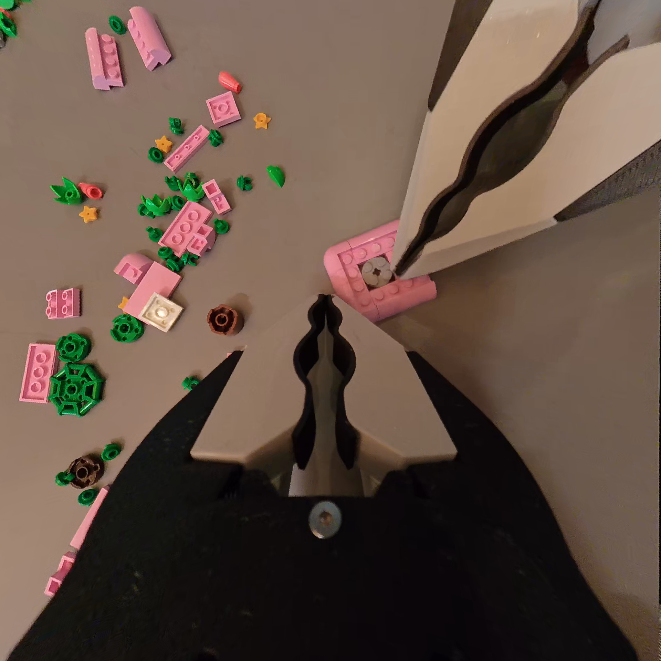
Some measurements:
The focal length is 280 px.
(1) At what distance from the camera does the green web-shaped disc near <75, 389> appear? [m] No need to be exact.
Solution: approx. 0.15 meters
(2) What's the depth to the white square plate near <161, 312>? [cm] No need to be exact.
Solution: approx. 15 centimeters
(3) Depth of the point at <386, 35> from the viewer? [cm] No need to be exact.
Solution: approx. 17 centimeters
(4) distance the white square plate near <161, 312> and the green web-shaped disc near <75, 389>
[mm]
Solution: approx. 61 millimeters
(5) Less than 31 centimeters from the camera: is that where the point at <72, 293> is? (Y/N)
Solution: Y
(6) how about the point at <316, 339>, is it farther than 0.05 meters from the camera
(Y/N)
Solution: Y
